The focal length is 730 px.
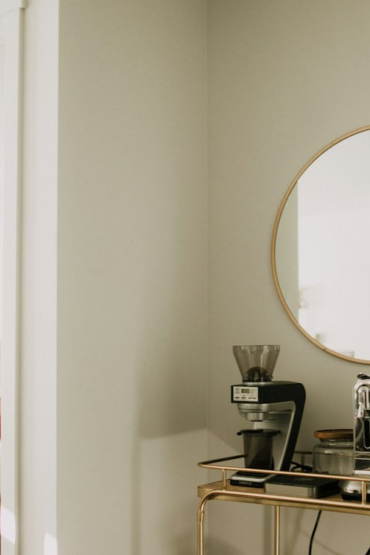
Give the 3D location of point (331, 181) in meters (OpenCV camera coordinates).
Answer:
(0.47, -0.30, 2.37)

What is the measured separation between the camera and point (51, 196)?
202cm

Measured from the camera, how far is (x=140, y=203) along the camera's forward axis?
2.35 meters

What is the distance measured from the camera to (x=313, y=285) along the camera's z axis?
2359mm

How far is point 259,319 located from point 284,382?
345 millimetres

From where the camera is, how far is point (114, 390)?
7.07 ft

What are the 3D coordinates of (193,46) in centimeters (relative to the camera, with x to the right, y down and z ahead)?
(3, -81, 269)

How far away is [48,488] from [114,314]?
0.55 metres

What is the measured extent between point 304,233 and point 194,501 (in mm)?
980

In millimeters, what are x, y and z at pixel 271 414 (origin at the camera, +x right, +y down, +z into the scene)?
(241, 381, 2018)

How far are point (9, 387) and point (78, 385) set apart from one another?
194 mm

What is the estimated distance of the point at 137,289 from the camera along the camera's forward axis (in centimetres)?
230

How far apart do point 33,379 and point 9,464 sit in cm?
25

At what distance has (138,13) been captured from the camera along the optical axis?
242 cm

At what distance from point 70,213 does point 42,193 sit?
0.30ft

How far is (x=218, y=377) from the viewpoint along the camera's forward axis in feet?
8.38

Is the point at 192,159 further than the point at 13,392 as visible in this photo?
Yes

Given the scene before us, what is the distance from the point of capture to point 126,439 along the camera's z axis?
7.17 ft

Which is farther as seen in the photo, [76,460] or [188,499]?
[188,499]

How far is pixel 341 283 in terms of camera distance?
7.55ft
